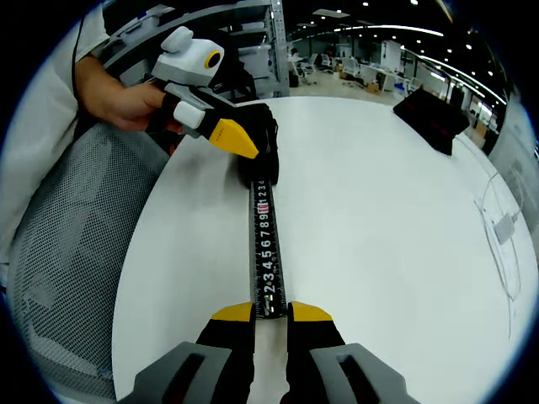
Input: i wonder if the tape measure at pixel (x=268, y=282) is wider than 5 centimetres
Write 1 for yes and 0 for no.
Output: 0
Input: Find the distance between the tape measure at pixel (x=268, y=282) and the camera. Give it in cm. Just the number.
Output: 12.4
